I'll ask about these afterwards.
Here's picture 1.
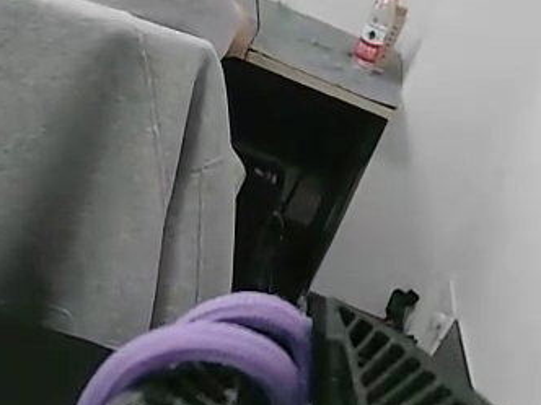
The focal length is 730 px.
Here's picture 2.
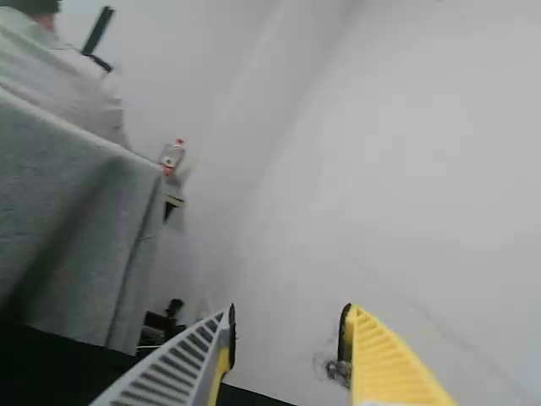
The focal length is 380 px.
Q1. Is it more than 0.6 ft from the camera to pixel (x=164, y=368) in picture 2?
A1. No

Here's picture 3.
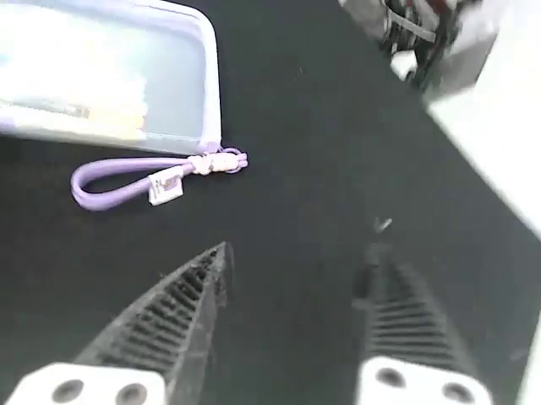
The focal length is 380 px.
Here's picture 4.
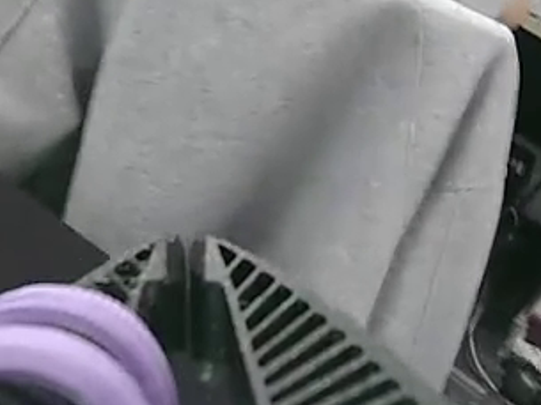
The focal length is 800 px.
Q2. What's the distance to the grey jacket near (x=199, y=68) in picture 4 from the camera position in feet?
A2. It's about 2.0 ft away.

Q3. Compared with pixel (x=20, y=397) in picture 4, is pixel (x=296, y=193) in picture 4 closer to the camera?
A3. No

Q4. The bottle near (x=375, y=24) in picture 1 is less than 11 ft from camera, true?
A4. Yes

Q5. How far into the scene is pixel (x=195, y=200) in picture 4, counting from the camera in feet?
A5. I'd say 2.1 ft.

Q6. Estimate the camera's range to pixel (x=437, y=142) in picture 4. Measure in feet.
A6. Roughly 1.9 ft.

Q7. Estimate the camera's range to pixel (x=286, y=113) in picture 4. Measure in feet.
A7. Depth: 2.0 ft.

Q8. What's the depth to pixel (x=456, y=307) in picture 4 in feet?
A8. Roughly 2.2 ft.

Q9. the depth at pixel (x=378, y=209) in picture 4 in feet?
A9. Close to 2.0 ft.

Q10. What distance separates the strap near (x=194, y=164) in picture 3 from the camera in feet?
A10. I'd estimate 1.1 ft.

